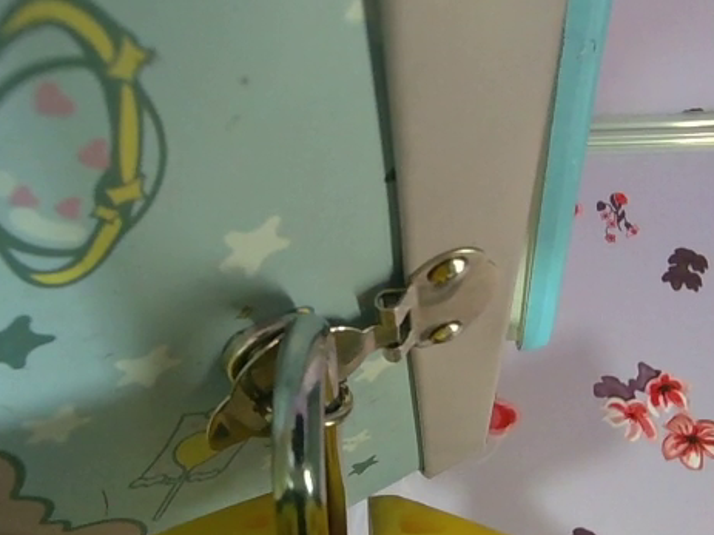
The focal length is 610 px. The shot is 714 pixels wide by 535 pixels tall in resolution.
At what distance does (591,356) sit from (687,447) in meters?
0.132

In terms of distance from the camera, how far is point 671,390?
672 millimetres

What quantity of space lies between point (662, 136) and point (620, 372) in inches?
12.31

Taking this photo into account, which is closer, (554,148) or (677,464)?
(554,148)

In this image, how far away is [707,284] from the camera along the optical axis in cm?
71.8

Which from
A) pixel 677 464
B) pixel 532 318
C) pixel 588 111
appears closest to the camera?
pixel 588 111

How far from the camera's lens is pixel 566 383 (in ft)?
2.262

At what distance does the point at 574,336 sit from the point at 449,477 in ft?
0.716

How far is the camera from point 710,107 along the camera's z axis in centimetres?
77.0

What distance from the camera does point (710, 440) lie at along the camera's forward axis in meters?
0.645

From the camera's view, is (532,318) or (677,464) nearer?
(532,318)

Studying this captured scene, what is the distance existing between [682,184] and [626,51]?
0.617 ft

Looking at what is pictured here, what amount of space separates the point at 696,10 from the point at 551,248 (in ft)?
1.541

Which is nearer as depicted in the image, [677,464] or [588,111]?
[588,111]

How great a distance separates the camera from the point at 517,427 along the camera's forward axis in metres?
0.675

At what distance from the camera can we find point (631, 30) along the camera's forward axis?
674 mm

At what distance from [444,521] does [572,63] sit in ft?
0.773

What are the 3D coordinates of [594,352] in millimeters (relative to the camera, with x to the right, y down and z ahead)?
(271, 97, 701)

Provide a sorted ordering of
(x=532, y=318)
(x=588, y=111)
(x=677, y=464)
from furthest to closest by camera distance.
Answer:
(x=677, y=464) → (x=532, y=318) → (x=588, y=111)

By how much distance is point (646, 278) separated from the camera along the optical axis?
730 millimetres

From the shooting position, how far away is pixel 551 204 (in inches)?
12.42

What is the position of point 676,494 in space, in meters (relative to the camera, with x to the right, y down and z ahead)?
(0.329, 0.234, 0.626)

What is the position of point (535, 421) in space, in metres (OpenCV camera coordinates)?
(0.198, 0.172, 0.675)
